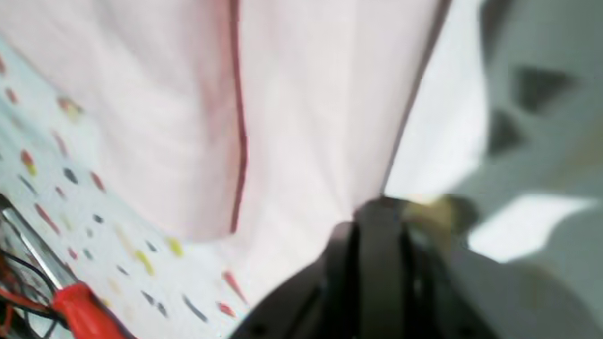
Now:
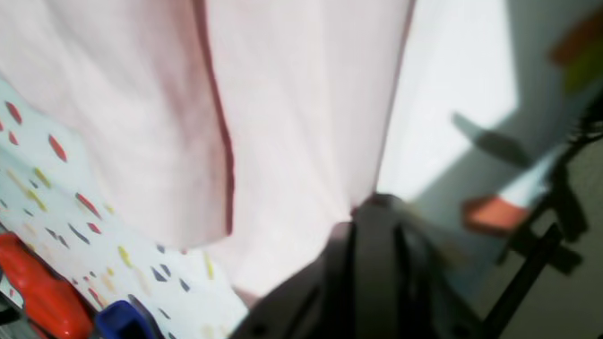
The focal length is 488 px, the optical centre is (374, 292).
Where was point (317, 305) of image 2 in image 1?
on the gripper
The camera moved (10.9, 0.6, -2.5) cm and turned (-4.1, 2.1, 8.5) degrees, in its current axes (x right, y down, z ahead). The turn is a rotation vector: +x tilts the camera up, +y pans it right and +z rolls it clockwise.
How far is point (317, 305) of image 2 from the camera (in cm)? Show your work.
Same point in image 1: it moves with the camera, so can't triangulate
Depth ≈ 9.2 cm
